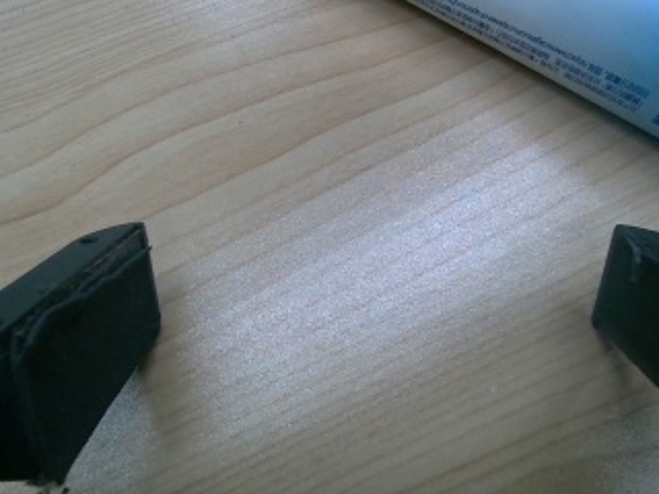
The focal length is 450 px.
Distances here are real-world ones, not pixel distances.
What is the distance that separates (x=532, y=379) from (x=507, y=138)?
6.2 cm

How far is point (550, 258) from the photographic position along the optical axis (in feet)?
0.342

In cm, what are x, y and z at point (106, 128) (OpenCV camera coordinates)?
(-5.9, -3.1, 12.0)

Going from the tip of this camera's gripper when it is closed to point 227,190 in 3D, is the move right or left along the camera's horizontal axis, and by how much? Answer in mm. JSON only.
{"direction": "left", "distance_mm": 40}

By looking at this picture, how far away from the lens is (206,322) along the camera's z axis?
0.330 feet

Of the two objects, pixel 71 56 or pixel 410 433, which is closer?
pixel 410 433

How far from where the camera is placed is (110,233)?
74 mm

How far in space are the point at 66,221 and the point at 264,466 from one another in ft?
0.243

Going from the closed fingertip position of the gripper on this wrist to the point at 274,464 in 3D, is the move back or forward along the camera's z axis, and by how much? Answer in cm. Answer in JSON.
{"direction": "back", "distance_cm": 2.2}

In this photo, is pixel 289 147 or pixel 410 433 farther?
pixel 289 147

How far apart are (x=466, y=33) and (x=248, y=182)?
0.078 metres

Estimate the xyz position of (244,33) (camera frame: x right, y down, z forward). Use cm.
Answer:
(-2.5, -6.2, 13.1)

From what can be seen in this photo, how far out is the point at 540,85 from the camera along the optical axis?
12.3 centimetres

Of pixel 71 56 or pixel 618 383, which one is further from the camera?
pixel 71 56

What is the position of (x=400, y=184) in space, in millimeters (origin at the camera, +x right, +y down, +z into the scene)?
(18, -16, 112)

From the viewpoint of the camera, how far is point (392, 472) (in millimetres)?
89

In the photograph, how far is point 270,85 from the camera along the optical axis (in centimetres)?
12.4

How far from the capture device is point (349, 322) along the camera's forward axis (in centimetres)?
10.0

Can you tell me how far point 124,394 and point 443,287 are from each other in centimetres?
7.3

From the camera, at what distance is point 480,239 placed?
0.106m

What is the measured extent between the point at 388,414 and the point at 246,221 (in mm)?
55

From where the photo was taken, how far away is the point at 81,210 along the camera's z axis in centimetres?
11.1

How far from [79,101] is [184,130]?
3.1 cm

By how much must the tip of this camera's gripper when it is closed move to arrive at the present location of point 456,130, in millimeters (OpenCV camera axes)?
(19, -33, 7)

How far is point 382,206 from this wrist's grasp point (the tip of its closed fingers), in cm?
1.2
